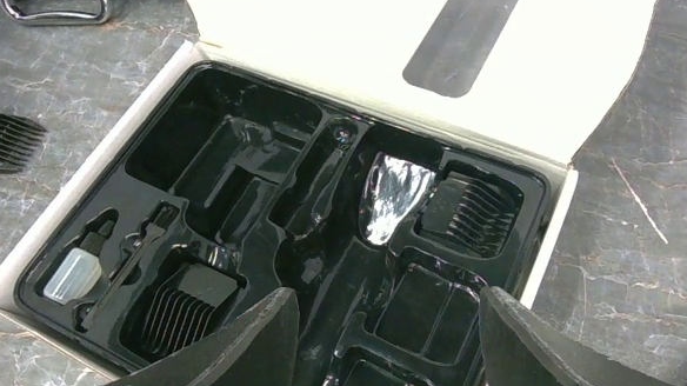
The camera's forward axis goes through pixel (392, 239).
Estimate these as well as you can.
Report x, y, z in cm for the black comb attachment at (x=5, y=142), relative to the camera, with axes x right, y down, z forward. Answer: -30.5, -7.6, 39.6
